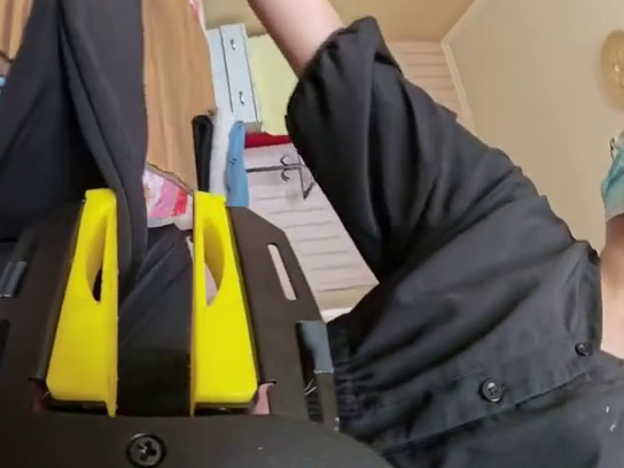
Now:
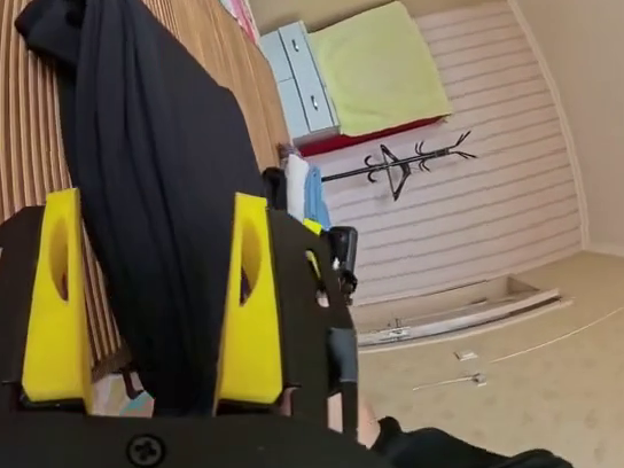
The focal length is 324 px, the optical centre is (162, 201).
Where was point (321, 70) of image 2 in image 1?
[253, 71]
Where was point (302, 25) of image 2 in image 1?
[243, 28]
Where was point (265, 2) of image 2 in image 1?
out of view
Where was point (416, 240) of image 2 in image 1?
[320, 238]
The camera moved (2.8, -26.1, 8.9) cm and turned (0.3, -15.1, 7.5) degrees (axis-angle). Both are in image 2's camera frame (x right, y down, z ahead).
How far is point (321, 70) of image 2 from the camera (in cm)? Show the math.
Match in image 1: (253, 71)
Lens distortion: too large to triangulate
Depth ≈ 278.2 cm
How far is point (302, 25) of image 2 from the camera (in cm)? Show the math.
Match in image 1: (243, 28)
Lens distortion: too large to triangulate
Depth ≈ 270.6 cm
